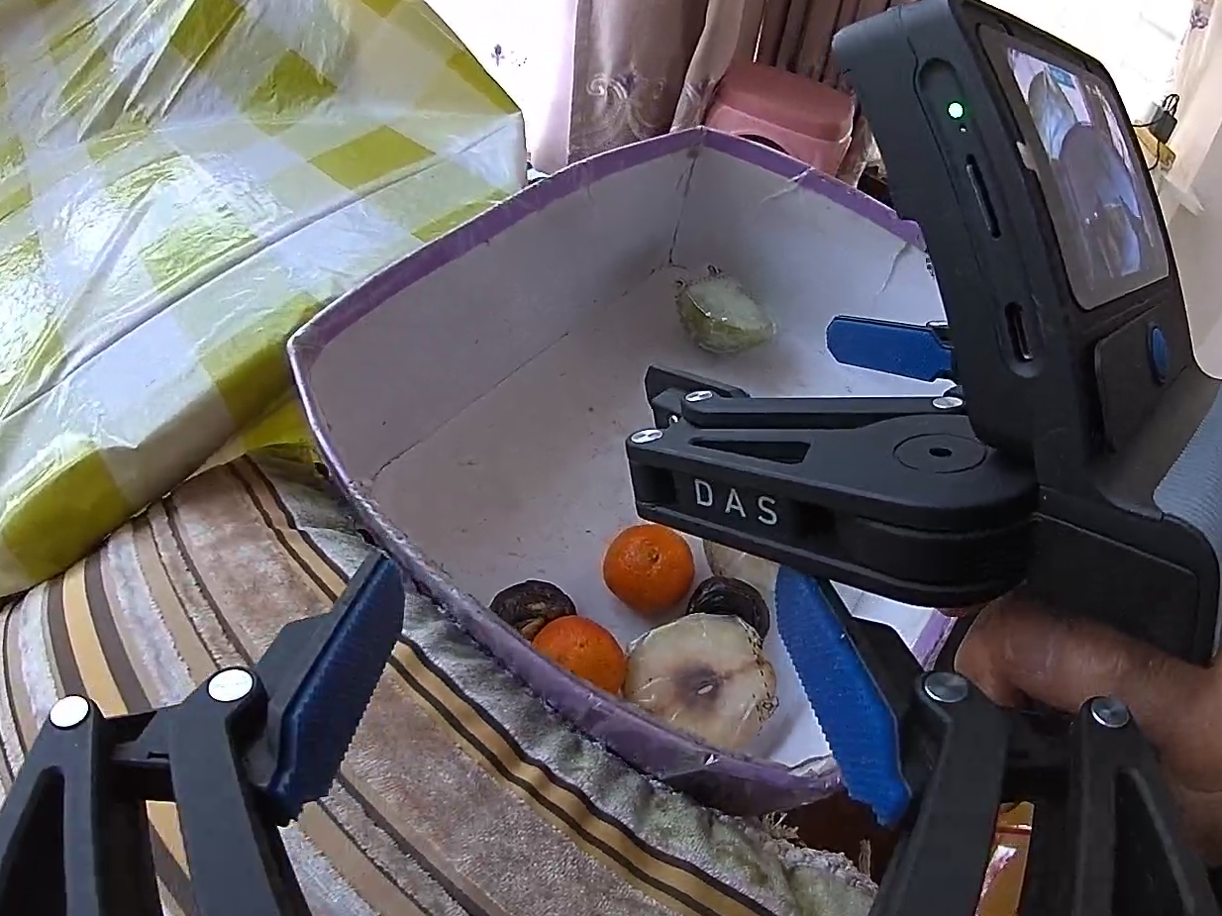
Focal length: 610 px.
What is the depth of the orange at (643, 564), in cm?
28.5
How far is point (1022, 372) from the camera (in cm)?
7.4
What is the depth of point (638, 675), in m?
0.23
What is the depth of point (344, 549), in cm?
20.3
